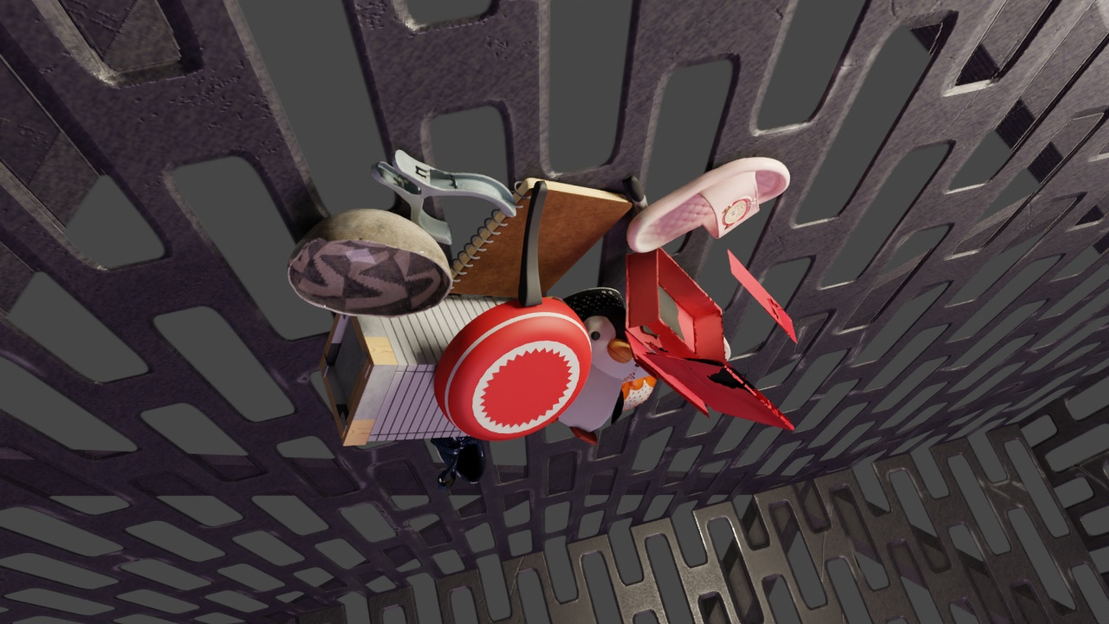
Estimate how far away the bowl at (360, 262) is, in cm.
88.5
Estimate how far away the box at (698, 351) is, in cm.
109.1
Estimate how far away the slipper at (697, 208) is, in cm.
101.0
